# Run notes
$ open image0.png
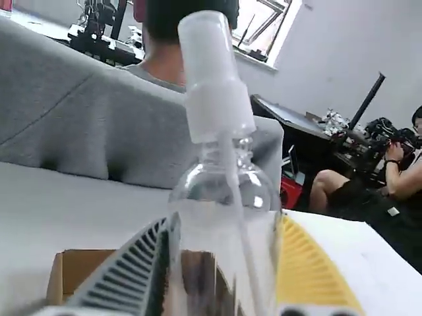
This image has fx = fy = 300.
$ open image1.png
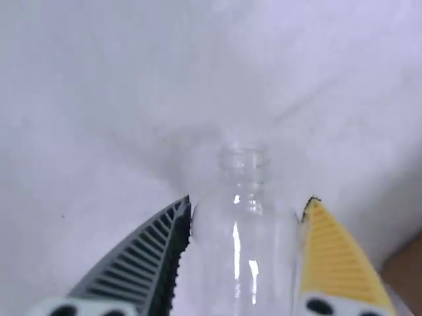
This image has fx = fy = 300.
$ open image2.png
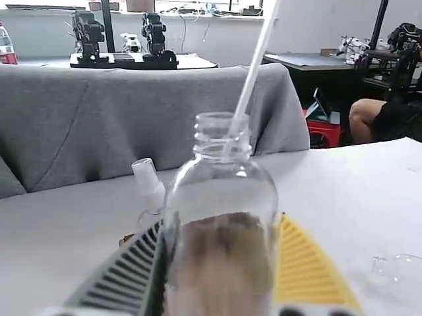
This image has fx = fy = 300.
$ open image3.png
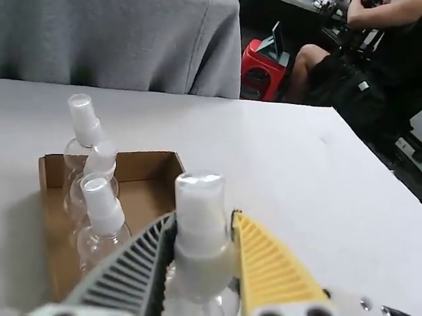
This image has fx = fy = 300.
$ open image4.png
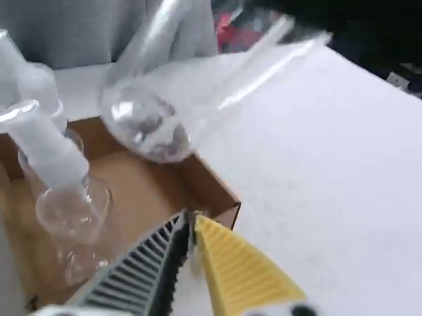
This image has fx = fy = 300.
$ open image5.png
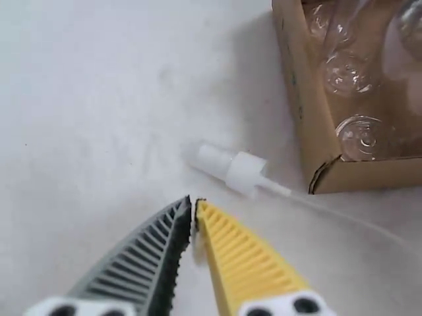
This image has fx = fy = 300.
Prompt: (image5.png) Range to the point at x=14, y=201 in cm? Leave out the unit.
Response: 19.1

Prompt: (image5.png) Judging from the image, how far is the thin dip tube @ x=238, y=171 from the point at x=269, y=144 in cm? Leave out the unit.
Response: 3.1

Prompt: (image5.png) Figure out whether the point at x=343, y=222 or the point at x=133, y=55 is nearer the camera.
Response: point at x=343, y=222

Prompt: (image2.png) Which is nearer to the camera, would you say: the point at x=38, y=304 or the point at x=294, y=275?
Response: point at x=294, y=275

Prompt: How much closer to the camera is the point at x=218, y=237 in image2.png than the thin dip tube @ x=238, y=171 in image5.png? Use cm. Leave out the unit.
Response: 6.9

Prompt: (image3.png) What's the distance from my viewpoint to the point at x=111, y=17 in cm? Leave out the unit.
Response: 42.9

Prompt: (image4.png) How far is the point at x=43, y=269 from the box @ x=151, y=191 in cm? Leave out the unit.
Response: 11.9

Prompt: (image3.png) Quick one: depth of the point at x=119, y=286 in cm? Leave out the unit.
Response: 8.3

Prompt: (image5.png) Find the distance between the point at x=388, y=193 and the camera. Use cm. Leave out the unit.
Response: 16.3

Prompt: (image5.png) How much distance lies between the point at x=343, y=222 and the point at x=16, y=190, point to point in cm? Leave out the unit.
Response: 20.1

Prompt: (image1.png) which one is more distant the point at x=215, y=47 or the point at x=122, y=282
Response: point at x=215, y=47

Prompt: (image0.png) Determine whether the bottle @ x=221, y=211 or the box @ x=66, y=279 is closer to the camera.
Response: bottle

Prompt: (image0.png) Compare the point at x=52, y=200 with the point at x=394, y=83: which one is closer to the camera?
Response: point at x=52, y=200

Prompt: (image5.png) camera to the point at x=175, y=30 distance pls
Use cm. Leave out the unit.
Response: 23.6

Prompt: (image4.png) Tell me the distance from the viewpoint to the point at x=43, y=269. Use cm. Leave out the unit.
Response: 23.6

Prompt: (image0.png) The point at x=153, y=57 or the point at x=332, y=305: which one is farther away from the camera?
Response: point at x=153, y=57

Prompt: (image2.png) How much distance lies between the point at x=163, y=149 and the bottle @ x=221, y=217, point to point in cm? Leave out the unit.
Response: 40.7

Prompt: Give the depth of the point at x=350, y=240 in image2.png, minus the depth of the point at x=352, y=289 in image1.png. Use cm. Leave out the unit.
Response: 30.2

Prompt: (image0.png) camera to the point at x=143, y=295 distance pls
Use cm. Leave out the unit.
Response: 7.9

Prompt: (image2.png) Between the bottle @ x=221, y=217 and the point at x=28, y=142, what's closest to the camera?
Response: bottle @ x=221, y=217

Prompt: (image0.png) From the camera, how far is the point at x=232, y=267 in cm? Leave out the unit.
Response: 9.7

